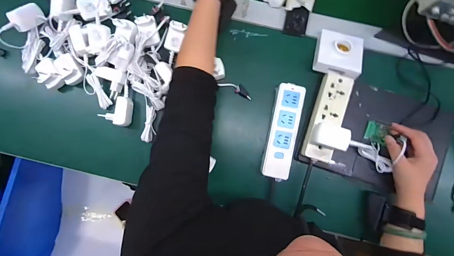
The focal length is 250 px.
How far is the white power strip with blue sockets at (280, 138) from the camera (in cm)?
51.9
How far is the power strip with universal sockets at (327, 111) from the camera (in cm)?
48.6
